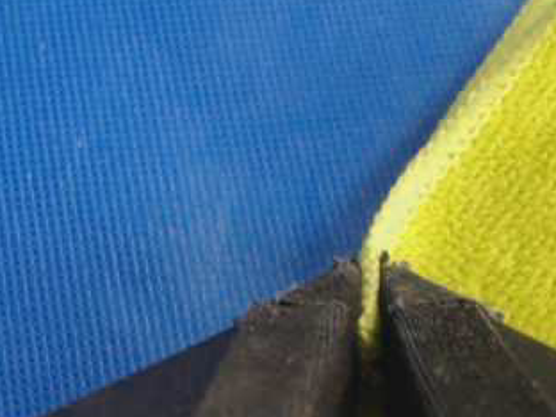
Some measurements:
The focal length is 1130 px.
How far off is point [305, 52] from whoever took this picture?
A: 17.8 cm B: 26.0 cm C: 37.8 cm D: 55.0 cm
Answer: A
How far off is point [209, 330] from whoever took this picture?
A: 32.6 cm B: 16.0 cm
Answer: B
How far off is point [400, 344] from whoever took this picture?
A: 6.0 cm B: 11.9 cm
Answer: B
